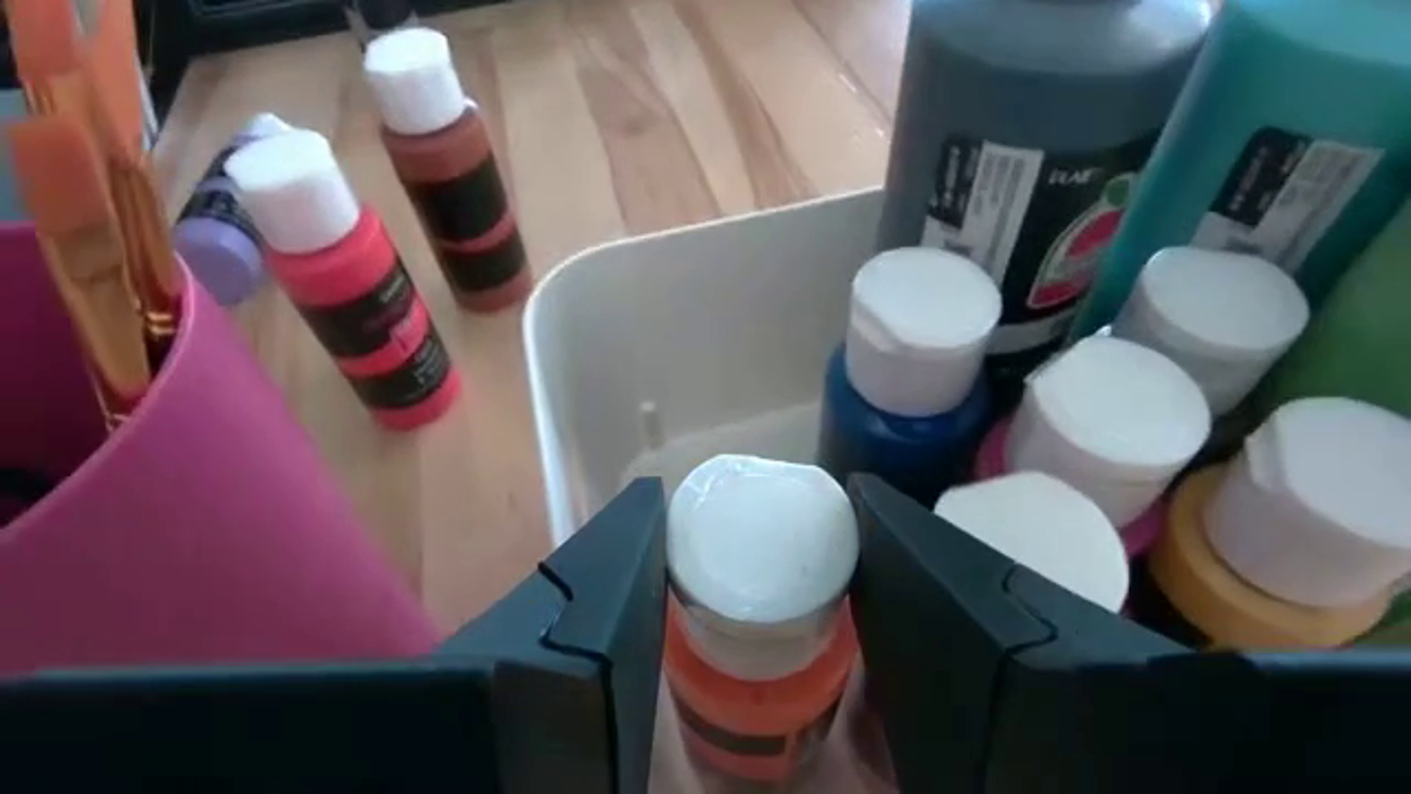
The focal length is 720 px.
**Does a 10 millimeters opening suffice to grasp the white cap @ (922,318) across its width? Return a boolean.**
false

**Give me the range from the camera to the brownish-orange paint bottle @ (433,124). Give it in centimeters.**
22.7 centimeters

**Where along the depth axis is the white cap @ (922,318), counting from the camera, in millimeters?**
128 millimeters

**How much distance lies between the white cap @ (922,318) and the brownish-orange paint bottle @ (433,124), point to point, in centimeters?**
17.4 centimeters

